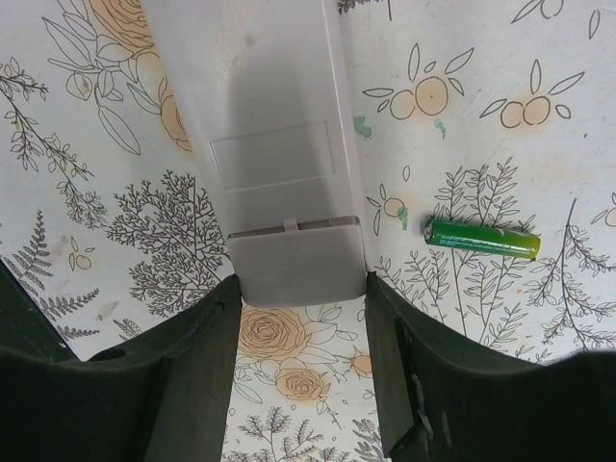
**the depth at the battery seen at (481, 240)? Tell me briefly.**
Along the camera's viewing axis, the battery seen at (481, 240) is 0.144 meters out.

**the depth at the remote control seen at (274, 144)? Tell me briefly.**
Along the camera's viewing axis, the remote control seen at (274, 144) is 0.122 meters out.

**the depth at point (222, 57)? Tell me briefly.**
Along the camera's viewing axis, point (222, 57) is 0.109 meters out.

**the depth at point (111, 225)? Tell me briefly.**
Along the camera's viewing axis, point (111, 225) is 0.160 meters out.

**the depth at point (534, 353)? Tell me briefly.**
Along the camera's viewing axis, point (534, 353) is 0.074 meters out.

